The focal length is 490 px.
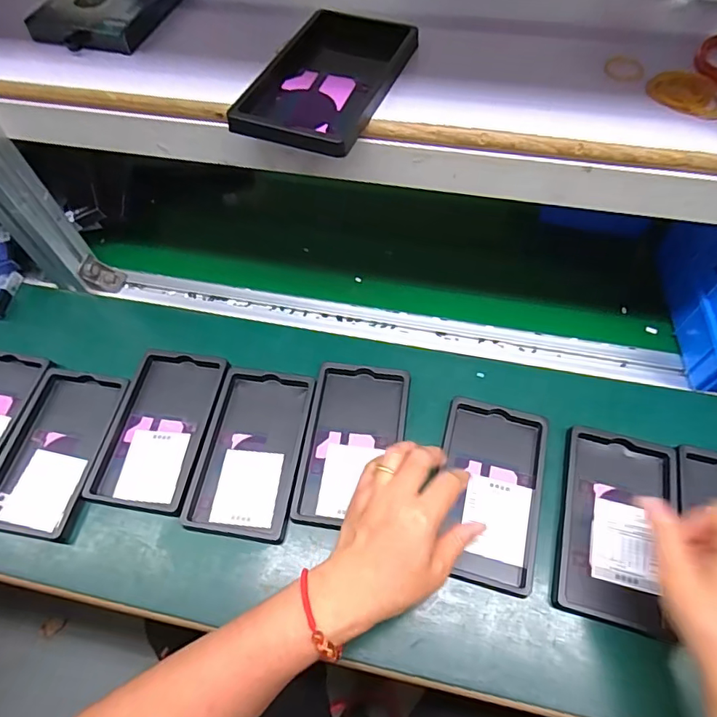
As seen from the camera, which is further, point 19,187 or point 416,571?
point 19,187

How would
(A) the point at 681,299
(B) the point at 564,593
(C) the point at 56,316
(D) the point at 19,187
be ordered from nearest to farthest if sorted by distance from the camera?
(B) the point at 564,593
(D) the point at 19,187
(A) the point at 681,299
(C) the point at 56,316

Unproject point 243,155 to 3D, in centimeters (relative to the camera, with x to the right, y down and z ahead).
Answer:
(-9.7, -17.1, 41.3)

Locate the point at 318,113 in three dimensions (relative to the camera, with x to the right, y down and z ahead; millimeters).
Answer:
(-30, -184, 367)

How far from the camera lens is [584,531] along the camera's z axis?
0.427 m

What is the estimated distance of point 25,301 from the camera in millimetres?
573

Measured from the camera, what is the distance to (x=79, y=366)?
21.53 inches

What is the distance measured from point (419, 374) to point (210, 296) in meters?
0.264

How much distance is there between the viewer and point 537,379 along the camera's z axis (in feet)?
1.698

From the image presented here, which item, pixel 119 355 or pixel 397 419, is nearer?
pixel 397 419

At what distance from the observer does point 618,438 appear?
45.6cm

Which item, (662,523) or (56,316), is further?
(56,316)

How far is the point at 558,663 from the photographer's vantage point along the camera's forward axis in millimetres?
379

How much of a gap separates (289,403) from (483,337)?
22.3cm

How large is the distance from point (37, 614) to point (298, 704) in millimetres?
868

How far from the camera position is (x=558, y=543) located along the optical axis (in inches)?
16.49

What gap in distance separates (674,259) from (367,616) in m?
0.484

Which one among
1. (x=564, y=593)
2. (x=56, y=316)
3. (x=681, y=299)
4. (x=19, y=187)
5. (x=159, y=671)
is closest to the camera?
(x=159, y=671)

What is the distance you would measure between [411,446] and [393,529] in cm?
7.4

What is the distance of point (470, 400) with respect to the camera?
1.564 feet

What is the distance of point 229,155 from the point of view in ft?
1.363

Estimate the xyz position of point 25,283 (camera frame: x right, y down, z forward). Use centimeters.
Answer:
(-39.7, -9.0, 58.3)

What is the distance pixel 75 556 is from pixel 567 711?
1.376ft
